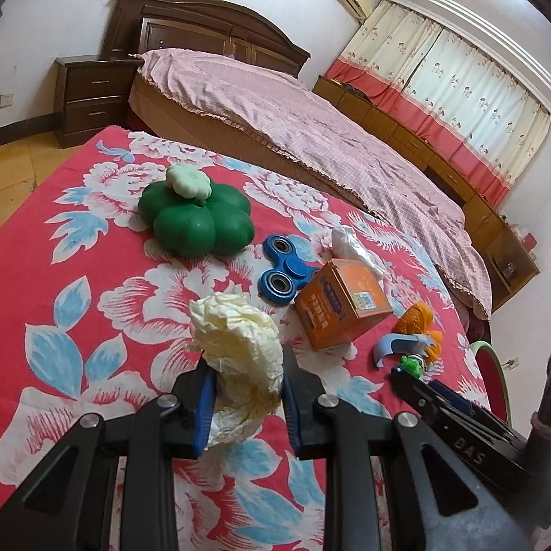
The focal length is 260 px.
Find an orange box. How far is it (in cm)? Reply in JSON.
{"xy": [344, 300], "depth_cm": 15.2}
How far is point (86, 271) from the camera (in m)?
0.147
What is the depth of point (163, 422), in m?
0.069
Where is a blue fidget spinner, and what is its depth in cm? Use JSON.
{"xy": [279, 283], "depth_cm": 19.9}
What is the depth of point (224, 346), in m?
0.097
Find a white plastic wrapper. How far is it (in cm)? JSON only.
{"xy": [236, 335], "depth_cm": 9.4}
